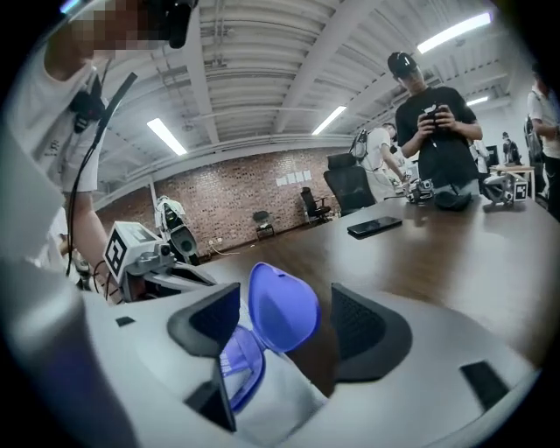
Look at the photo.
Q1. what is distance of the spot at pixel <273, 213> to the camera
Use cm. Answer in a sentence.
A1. From the viewpoint of this photo, the spot at pixel <273, 213> is 371.9 cm away.

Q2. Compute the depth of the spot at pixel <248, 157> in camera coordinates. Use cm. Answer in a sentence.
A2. Seen from the camera, the spot at pixel <248, 157> lies at a depth of 341.4 cm.

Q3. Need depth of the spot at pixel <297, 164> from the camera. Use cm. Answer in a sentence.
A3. Relative to the camera, the spot at pixel <297, 164> sits at a depth of 384.0 cm.

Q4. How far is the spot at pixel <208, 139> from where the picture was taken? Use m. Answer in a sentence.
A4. The camera sees the spot at pixel <208, 139> at a depth of 2.877 m.

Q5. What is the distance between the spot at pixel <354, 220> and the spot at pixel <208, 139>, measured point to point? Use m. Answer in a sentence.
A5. The 3D distance between the spot at pixel <354, 220> and the spot at pixel <208, 139> comes to 3.880 m.

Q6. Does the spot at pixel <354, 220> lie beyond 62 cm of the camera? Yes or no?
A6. no

